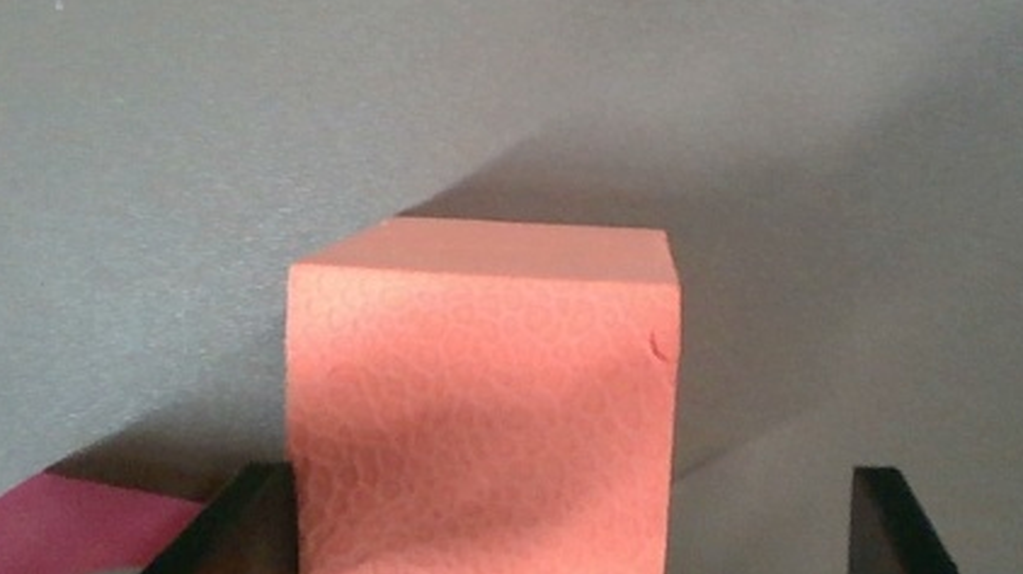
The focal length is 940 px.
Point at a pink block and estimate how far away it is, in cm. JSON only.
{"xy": [486, 366], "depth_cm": 14.2}
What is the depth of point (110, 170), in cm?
20.0
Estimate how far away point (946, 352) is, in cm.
20.6
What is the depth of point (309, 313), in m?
0.14
